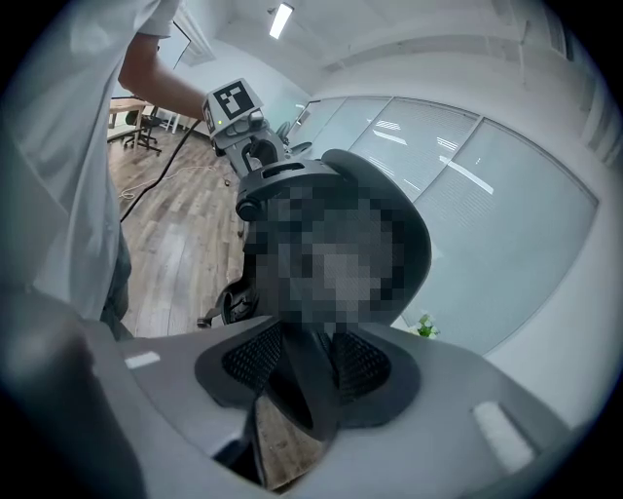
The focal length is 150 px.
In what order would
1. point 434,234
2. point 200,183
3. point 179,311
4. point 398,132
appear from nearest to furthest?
point 179,311, point 434,234, point 398,132, point 200,183

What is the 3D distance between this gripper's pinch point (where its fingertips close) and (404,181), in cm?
167.3

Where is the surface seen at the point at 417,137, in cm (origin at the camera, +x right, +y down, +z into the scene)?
(117.9, -120.1, 119.7)

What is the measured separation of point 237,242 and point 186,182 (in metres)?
1.461

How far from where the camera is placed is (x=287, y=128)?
3.338 m

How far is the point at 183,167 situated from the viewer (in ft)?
6.800

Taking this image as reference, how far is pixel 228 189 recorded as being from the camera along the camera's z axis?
256.3 centimetres

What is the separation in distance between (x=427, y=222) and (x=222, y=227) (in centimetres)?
232.8

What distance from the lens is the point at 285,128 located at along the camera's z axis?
3.323m

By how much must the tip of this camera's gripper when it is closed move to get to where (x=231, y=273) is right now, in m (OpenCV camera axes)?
(-0.830, 0.231, 1.335)

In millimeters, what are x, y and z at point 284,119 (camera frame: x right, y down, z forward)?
(-850, -4225, 3975)

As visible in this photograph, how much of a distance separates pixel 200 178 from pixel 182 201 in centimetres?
86.4

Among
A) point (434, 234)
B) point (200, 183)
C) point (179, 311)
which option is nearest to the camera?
point (179, 311)

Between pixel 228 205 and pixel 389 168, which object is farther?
pixel 228 205

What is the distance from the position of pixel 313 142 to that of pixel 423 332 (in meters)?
3.561

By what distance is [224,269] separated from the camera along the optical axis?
142.5cm

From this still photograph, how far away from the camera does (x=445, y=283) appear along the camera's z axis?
0.879m

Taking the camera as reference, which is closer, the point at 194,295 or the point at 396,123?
the point at 194,295

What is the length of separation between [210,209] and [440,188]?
2.764 meters

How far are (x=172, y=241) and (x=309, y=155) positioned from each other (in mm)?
2857

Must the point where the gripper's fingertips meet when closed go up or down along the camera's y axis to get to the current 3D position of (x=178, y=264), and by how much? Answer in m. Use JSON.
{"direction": "down", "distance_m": 0.116}

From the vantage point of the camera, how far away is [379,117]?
1.630m

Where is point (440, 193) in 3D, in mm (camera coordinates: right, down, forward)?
(1137, -464, 1001)

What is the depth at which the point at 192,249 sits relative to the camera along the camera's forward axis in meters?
1.316

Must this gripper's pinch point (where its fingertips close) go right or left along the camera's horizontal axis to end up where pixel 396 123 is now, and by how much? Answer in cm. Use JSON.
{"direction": "right", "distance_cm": 111.7}

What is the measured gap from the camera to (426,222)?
1.070 meters

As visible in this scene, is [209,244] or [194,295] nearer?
[194,295]
